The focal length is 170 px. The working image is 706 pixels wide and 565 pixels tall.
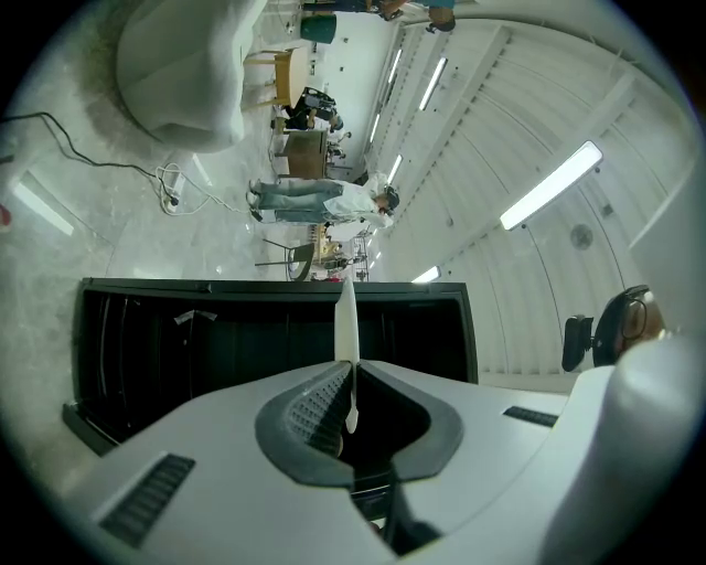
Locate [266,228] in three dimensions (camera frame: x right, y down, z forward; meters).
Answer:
(-1.194, -0.709, 2.129)

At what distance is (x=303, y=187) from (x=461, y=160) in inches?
106.48

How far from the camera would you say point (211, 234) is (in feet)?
2.980

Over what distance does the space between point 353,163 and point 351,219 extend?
203.97 inches

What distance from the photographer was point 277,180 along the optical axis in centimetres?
240.8

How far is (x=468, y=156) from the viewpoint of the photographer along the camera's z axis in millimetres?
2038

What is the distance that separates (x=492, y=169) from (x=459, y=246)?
1.282m

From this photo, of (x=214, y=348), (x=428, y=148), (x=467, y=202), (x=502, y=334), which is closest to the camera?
(x=214, y=348)

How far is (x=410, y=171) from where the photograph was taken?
12.595 ft

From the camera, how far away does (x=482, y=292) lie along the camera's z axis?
207.4 centimetres

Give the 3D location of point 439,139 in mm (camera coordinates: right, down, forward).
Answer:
(1690, -2715, 2441)

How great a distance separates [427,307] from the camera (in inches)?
14.20

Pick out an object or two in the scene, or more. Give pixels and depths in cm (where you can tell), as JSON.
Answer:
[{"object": "fridge", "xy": [221, 343], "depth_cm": 43.0}, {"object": "plate", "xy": [344, 324]}]

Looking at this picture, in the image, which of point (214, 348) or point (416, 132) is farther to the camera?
point (416, 132)

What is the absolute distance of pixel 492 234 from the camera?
6.116 ft

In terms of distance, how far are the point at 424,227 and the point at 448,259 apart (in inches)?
43.50

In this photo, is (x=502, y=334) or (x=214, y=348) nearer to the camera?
(x=214, y=348)

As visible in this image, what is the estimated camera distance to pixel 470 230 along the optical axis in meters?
2.162
